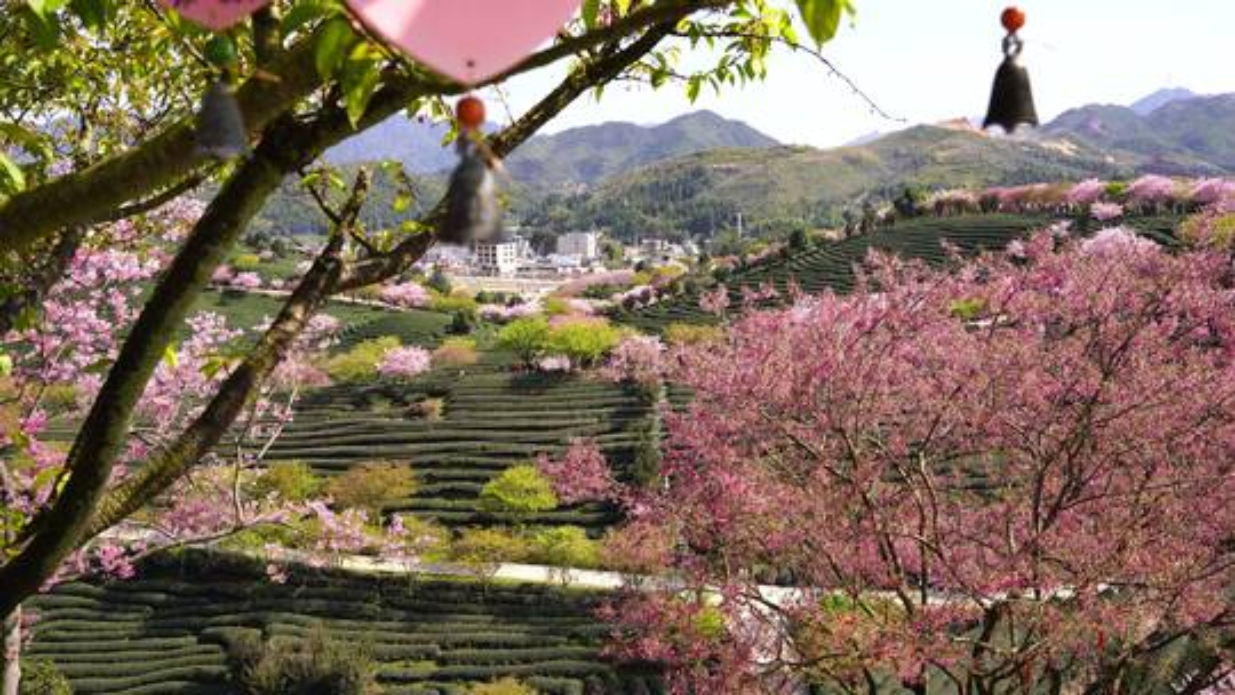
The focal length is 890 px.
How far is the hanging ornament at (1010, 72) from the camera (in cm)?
218.0
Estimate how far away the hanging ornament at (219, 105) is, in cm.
145.9
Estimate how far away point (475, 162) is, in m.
1.477
